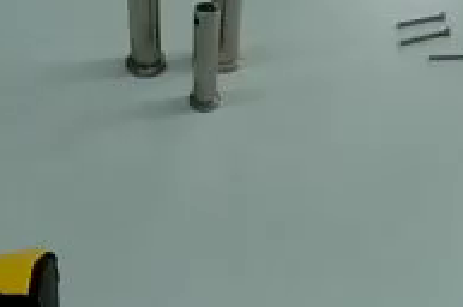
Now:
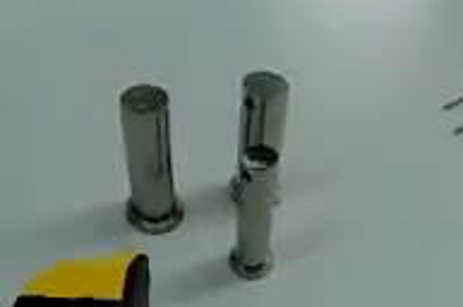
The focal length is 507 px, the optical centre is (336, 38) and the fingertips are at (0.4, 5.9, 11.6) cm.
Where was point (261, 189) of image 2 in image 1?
[207, 37]
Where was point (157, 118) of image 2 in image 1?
out of view
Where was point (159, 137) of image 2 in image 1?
[151, 7]
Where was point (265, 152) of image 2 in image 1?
[210, 8]
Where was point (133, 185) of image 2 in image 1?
[132, 45]
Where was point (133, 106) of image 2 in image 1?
out of view
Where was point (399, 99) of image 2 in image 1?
[363, 15]
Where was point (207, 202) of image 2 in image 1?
[185, 61]
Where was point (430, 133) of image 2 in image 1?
[379, 40]
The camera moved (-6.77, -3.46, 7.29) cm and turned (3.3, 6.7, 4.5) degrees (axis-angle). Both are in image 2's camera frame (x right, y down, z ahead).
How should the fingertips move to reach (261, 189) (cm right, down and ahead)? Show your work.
Same point in image 1: (207, 37)
Lens distortion: small
Corrected for the turn = (207, 37) rotated by (-3.3, -6.7, -4.5) degrees = (143, 80)
Disparity in x = 143 - 261 = -118 px
Pixels from centre = 143 - 336 = -193 px
Depth = (focal length * move right - pixels from centre * move ahead) / disparity = (507 * (-6.77) - (-193) * 7.29) / (-118) = (-3432.39 - (-1406.97)) / (-118) = -2025.42 / (-118) = 17.2 cm
Right of the camera ~ -2.6 cm
Down from the camera ~ 5.3 cm
Offset = (right, down, depth) - fingertips = (-2.6, 5.3, 17.2) - (0.4, 5.9, 11.6) = (-3.0, -0.6, 5.6) cm
Between the fingers? no
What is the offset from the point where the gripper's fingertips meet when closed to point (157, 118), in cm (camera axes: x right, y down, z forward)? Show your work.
Same point in image 1: out of view, so can't triangulate
Depth by eye ~ 17.9 cm
Right of the camera ~ -6.7 cm
Down from the camera ~ 3.0 cm
Offset = (right, down, depth) - fingertips = (-6.7, 3.0, 17.9) - (0.4, 5.9, 11.6) = (-7.1, -2.9, 6.3) cm
Between the fingers? no
